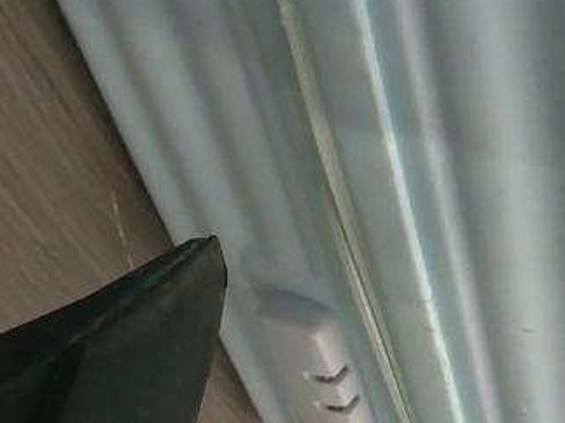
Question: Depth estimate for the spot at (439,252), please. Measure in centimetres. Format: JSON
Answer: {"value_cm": 20.4}

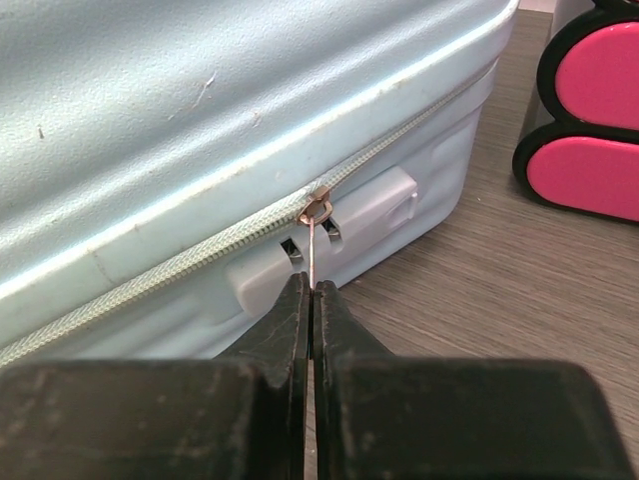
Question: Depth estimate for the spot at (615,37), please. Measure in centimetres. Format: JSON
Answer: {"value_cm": 18.5}

